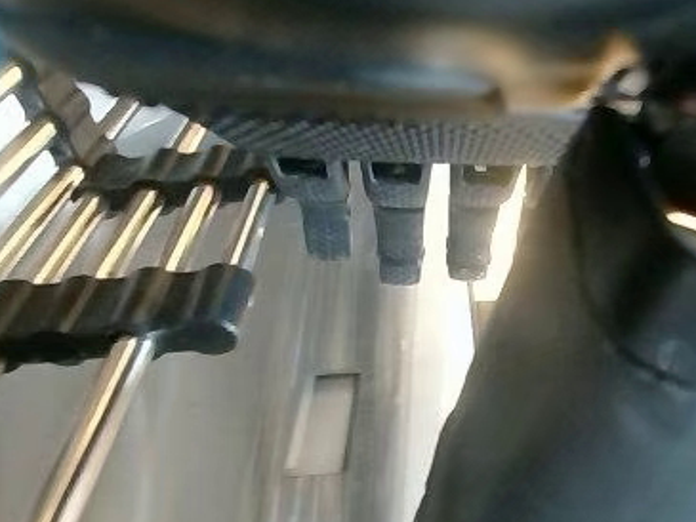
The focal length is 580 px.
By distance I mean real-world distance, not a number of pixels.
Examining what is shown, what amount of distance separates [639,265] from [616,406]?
0.53 inches

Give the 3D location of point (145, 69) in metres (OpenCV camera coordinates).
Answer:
(-0.020, -0.019, 0.068)

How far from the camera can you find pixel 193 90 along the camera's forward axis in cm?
6.9

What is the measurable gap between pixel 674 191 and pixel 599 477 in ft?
0.10

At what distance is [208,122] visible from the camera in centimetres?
8.4

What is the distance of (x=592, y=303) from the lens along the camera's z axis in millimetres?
48

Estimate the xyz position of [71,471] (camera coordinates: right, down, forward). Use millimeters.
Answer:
(-62, 49, 144)

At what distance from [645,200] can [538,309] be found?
15 mm

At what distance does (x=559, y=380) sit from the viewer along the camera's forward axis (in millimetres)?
53

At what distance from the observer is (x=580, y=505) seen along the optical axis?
0.185 feet

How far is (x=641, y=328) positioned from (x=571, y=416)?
13mm

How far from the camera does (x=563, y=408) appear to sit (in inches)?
2.10

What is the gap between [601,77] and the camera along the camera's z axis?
0.06 metres

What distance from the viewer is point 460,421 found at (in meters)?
0.07

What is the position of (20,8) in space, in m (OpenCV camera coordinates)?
(-0.029, -0.023, 0.063)

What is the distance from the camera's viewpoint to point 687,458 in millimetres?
48

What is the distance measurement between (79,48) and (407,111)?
0.03 meters
